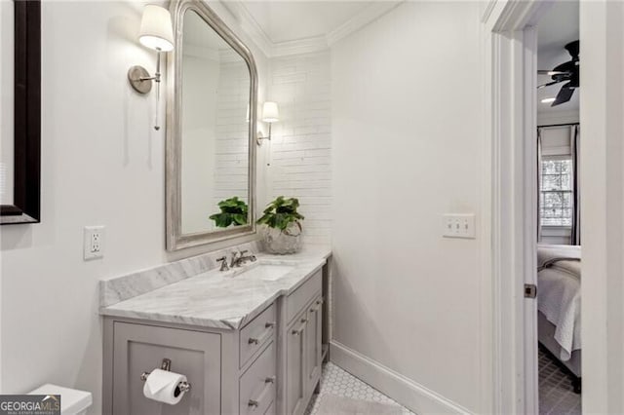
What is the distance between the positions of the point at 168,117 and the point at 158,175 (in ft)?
0.92

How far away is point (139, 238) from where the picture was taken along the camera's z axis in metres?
1.31

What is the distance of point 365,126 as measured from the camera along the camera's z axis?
219 cm

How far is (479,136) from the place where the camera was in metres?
1.54

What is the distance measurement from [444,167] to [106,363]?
177cm

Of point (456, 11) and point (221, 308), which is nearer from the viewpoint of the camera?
point (221, 308)

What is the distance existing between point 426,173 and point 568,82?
7.56 feet

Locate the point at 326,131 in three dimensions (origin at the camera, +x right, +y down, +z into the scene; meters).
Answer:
(0.11, -0.61, 2.51)

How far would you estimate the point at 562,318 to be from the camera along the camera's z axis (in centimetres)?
218

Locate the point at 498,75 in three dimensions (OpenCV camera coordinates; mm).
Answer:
(829, -586, 1386)

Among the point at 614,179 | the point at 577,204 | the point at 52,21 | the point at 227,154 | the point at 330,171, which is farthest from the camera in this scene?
the point at 577,204

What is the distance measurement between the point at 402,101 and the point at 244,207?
1.27 meters

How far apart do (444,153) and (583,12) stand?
3.59 ft

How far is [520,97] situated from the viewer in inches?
53.2

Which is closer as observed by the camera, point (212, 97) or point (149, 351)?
point (149, 351)

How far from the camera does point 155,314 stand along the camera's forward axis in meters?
1.06

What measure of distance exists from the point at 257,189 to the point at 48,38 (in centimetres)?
161

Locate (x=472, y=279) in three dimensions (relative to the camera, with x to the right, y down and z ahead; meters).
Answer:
(0.81, 0.36, 1.59)

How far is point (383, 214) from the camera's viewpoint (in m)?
2.05

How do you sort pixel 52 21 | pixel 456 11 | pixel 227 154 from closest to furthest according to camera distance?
1. pixel 52 21
2. pixel 456 11
3. pixel 227 154

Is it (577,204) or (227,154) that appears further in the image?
(577,204)

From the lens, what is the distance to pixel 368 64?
218 centimetres

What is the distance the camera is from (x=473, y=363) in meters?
1.60
